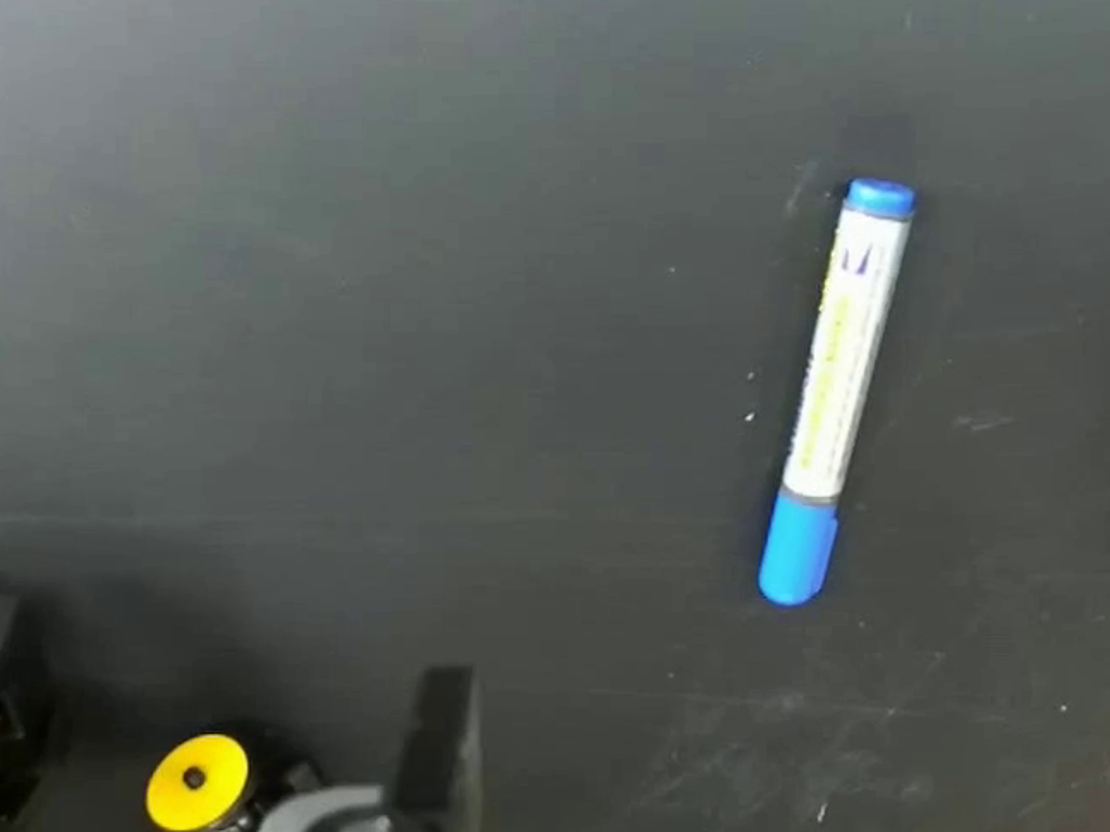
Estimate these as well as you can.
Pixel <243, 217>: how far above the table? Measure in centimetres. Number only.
0.0

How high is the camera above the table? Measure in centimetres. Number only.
35.3

